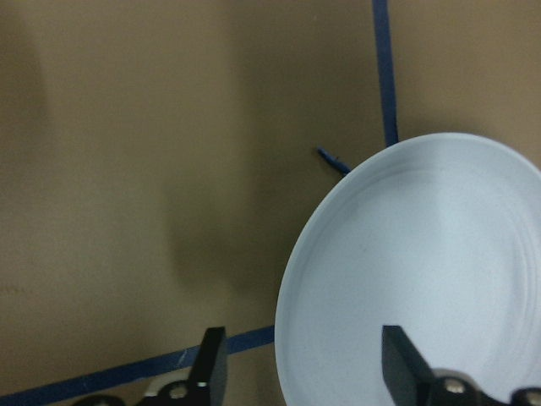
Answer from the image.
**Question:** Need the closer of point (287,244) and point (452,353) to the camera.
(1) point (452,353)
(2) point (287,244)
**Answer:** 2

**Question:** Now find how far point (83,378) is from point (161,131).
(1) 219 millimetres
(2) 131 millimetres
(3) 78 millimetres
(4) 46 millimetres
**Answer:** 2

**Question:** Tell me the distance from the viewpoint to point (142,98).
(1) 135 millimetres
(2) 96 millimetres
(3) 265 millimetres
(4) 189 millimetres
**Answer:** 4

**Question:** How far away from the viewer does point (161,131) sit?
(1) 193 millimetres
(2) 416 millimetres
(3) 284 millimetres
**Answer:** 1

